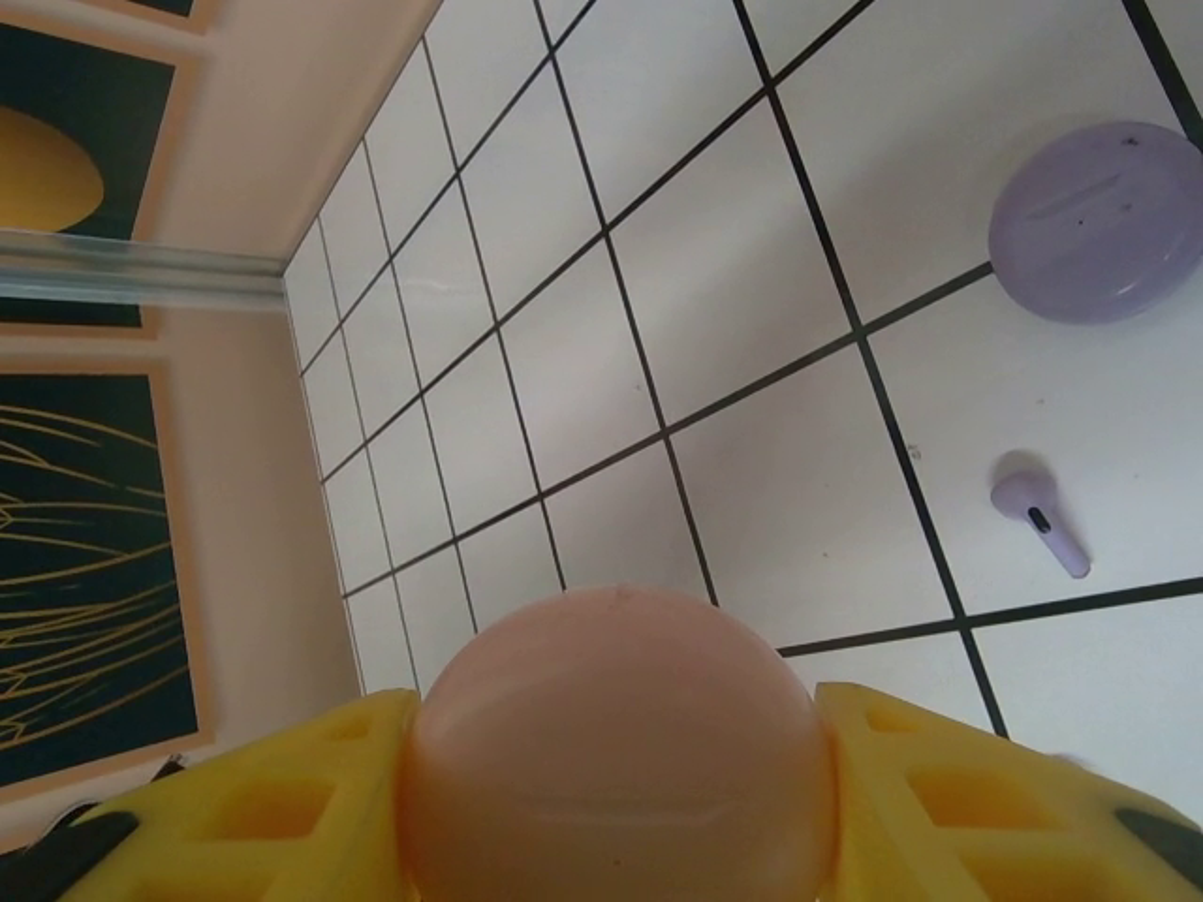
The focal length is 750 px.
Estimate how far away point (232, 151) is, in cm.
56.3
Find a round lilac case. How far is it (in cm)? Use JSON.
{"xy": [1096, 226], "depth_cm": 18.2}
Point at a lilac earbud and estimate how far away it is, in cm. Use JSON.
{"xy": [1025, 497], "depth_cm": 21.3}
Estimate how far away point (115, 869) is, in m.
0.06
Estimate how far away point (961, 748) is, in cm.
7.4
